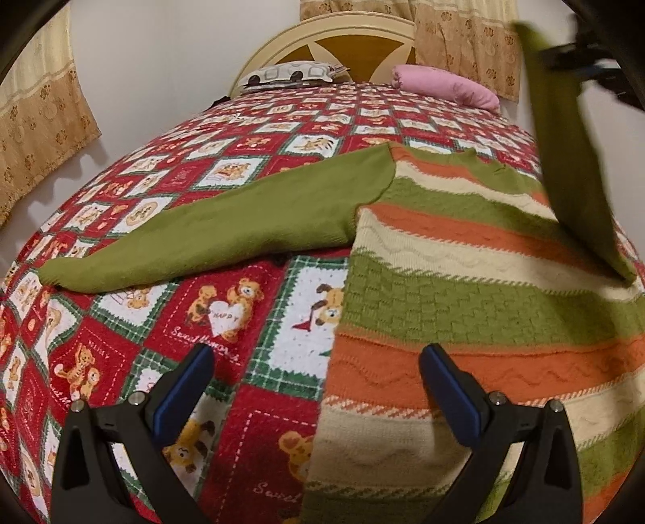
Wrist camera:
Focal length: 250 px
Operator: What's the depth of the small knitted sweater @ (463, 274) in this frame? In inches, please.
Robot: It's about 6 inches away.
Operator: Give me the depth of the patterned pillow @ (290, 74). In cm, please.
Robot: Roughly 98 centimetres.
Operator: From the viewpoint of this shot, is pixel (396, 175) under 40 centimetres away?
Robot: Yep
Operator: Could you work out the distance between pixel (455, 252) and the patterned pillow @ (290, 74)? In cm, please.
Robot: Estimated: 134 centimetres.
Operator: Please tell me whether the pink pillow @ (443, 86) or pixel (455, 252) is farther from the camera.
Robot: the pink pillow @ (443, 86)
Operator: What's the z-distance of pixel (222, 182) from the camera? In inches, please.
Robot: That's 11 inches.
